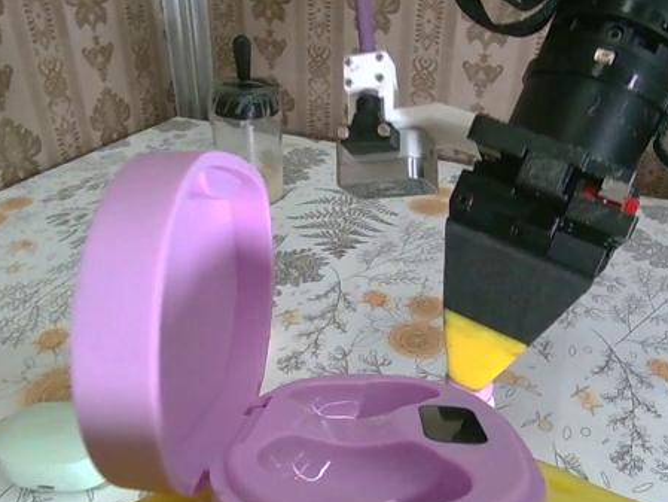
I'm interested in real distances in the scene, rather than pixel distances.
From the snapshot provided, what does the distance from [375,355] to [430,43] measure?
1.492 feet

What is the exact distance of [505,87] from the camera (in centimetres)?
67.9

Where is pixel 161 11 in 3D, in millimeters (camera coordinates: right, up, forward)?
(-222, 310, 782)

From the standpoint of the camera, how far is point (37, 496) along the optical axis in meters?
0.280

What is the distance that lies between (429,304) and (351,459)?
363 mm

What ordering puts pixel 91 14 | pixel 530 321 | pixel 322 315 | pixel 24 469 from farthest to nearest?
pixel 91 14 > pixel 322 315 > pixel 24 469 > pixel 530 321

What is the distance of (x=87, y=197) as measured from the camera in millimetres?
586

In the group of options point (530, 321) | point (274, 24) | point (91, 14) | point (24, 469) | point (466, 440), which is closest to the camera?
point (466, 440)

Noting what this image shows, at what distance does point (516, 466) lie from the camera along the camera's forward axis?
0.064 m

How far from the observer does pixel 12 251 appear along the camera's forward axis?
49.1cm

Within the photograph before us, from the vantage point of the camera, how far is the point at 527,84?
0.791 feet

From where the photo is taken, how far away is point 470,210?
22.5 centimetres

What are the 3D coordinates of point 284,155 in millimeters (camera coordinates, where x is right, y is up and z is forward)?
(-57, 111, 696)

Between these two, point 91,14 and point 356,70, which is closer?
point 356,70

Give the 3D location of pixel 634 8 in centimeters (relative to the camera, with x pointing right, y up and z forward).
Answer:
(11.2, 9.0, 21.2)

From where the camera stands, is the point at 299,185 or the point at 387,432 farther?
the point at 299,185

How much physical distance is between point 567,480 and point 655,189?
683 mm

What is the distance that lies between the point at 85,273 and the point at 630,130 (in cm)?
21.8

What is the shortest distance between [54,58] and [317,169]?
30.2cm

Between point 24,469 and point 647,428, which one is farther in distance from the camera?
point 647,428

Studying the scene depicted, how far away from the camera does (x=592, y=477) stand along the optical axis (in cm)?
28.7

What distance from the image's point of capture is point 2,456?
0.273 meters
